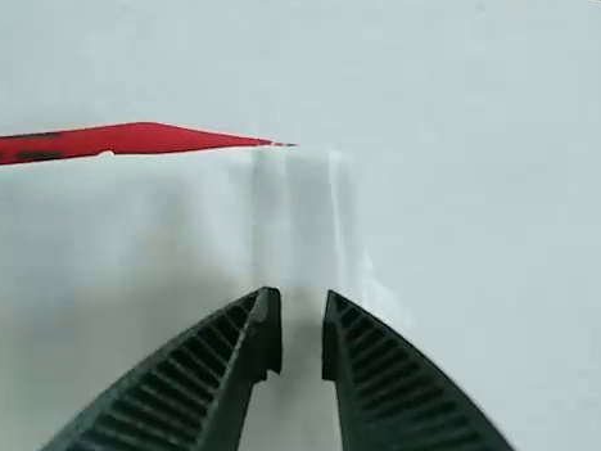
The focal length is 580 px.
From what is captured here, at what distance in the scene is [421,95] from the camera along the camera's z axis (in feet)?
0.948

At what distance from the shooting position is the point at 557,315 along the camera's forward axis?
0.265 m

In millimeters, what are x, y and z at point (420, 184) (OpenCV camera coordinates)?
(56, -19, 268)

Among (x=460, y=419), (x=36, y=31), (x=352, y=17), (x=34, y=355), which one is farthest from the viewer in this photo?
(x=352, y=17)

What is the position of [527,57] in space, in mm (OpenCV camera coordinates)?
(128, -95, 326)

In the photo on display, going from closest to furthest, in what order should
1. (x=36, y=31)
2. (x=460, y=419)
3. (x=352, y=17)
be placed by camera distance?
(x=460, y=419), (x=36, y=31), (x=352, y=17)

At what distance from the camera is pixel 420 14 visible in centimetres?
31.0

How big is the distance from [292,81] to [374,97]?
0.137ft

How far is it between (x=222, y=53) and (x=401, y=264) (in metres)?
0.122

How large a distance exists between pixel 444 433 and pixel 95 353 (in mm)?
105

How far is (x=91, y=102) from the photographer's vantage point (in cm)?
23.0

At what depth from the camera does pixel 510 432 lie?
0.773 feet

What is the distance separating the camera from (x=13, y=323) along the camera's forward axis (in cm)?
15.0

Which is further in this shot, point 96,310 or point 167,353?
point 96,310

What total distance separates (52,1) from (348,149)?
138mm

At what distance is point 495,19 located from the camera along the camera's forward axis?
1.078ft

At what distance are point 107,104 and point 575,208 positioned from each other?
229mm

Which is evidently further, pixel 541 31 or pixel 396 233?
pixel 541 31

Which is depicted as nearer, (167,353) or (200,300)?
(167,353)

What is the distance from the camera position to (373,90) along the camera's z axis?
0.280 metres

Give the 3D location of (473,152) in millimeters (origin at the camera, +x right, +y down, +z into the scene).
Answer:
(86, -36, 287)

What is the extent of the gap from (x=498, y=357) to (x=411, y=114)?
0.120m

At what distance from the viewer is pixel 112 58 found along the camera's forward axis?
0.240 metres
